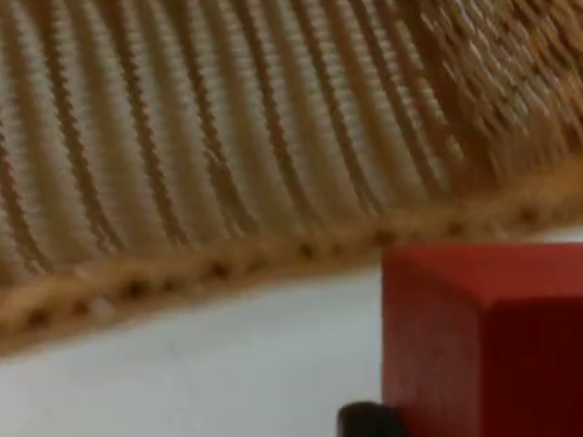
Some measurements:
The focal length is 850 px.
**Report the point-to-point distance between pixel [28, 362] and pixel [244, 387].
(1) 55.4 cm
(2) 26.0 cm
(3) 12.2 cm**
3

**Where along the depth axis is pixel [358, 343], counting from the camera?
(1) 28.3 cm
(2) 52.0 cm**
2

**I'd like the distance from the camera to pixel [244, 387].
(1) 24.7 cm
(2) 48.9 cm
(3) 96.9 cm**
2

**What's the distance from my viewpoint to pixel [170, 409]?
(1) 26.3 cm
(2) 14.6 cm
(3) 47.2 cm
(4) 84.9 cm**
3

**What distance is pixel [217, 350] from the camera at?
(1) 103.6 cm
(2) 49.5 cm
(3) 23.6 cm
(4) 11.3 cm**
2

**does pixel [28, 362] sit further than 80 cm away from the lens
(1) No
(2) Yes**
1

